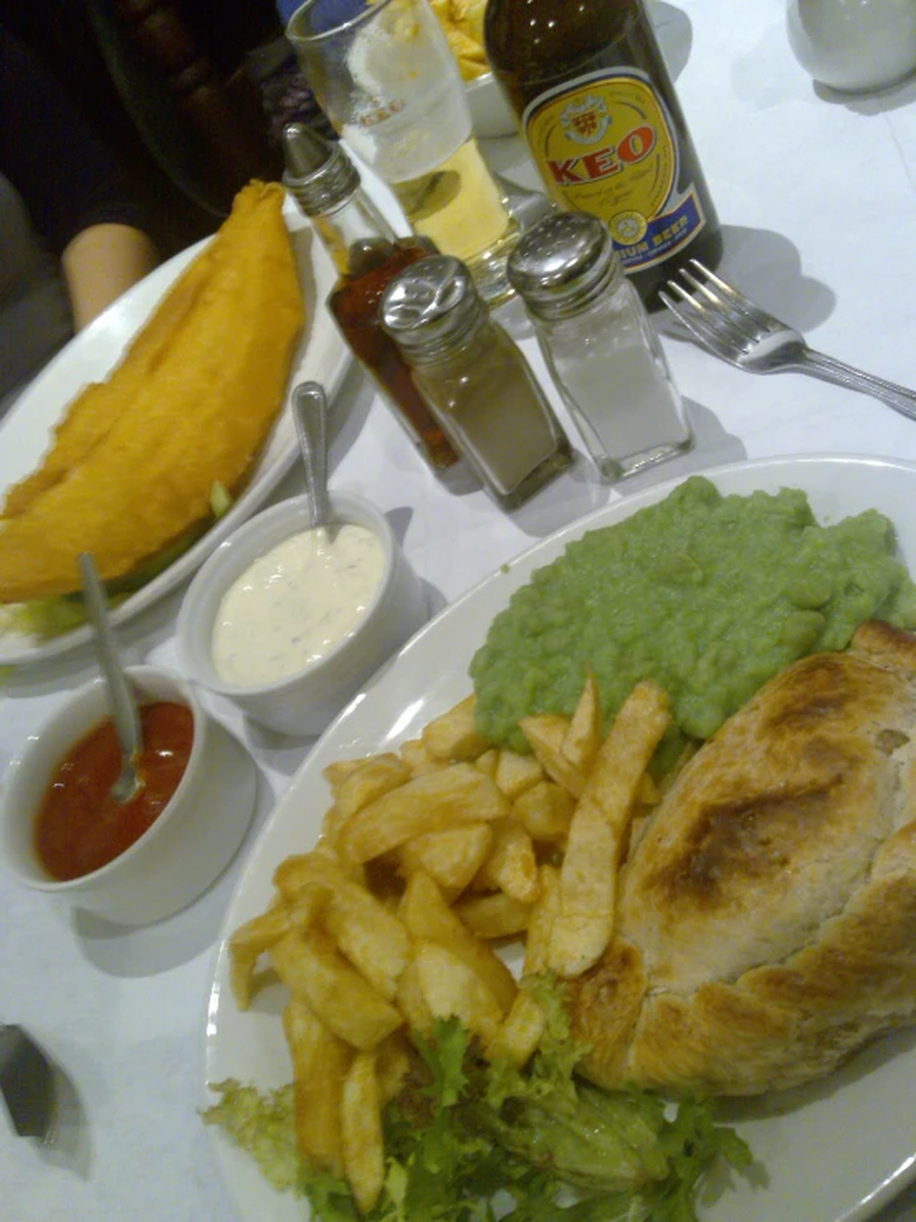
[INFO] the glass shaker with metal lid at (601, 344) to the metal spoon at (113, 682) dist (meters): 0.20
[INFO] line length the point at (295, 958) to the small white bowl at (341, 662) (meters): 0.11
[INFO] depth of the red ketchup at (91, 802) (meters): 0.48
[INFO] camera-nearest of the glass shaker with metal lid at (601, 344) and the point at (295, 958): point at (295, 958)
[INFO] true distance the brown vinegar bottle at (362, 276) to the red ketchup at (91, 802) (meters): 0.21
